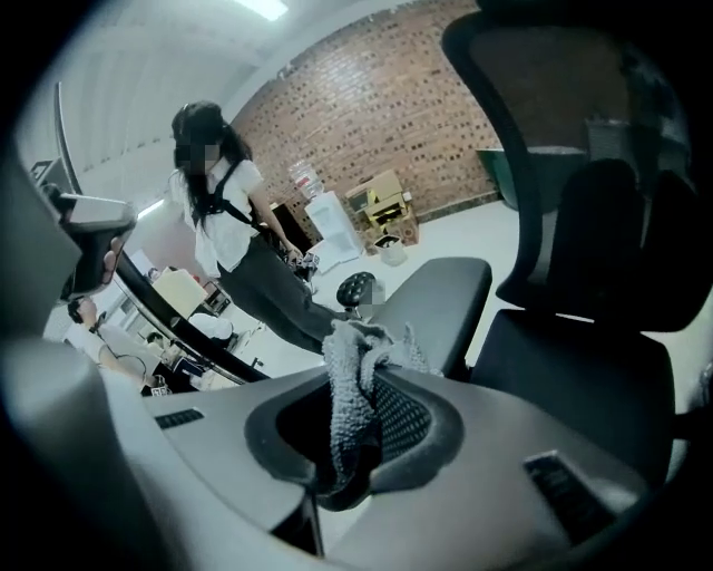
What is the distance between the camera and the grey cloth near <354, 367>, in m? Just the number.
0.09

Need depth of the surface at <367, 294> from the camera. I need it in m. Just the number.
1.28

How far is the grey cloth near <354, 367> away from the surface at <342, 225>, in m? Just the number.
2.07

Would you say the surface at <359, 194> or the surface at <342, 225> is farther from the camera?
surface at <342, 225>

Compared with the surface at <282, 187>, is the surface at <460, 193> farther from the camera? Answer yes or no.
No

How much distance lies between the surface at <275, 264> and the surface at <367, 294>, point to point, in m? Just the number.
0.74

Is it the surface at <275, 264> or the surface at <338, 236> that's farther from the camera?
surface at <338, 236>

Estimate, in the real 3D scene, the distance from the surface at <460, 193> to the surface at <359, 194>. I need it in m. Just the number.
1.24

